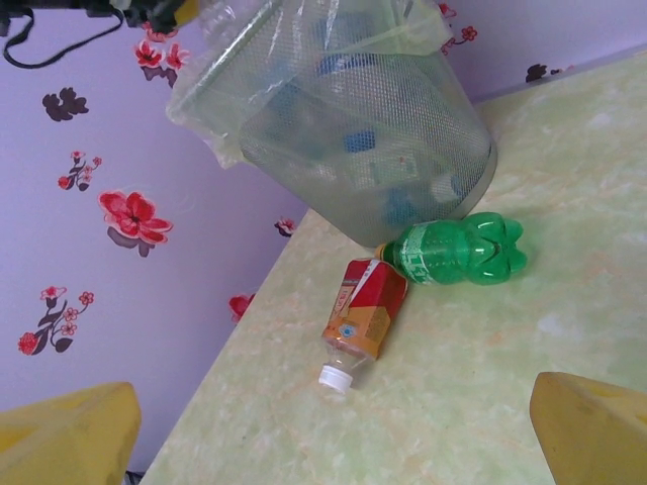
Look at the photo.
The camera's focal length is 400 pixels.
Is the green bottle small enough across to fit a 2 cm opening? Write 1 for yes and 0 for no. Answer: 0
